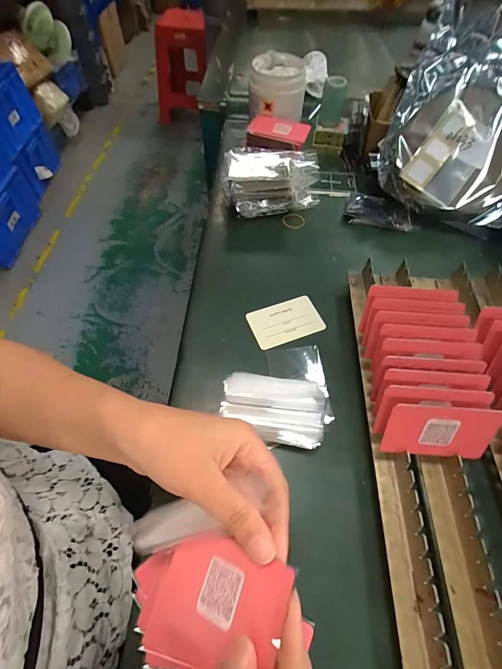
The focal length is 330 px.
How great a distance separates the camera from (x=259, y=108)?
54.5 cm

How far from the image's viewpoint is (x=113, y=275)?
143.3cm

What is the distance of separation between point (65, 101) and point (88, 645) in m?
2.356

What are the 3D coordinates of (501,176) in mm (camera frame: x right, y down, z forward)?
(337, -212, 437)

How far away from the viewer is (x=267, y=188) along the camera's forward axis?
0.458 m

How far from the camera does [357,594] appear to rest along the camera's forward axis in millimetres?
250

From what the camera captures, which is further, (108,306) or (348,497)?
(108,306)

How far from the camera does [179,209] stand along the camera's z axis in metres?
1.651

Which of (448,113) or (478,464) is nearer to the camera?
(478,464)

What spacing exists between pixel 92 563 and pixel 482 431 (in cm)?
37.9

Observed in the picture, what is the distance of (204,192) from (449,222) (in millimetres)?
1564

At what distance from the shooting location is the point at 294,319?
1.294 ft

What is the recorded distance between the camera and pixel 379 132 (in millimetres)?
534

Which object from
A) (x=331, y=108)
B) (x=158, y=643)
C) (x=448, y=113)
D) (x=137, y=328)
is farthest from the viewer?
(x=137, y=328)

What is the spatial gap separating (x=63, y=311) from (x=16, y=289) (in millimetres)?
294

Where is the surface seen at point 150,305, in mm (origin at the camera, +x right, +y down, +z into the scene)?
(-406, -118, 1318)

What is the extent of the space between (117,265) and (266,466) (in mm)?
1432

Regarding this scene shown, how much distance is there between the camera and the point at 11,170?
1.418 meters

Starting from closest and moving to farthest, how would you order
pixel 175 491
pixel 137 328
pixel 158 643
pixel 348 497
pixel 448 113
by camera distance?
pixel 175 491, pixel 158 643, pixel 348 497, pixel 448 113, pixel 137 328

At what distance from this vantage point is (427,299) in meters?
0.302

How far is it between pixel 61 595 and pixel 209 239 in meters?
0.415

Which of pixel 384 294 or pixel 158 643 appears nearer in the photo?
pixel 158 643

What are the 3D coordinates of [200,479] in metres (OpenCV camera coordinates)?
(-0.031, 0.091, 0.203)
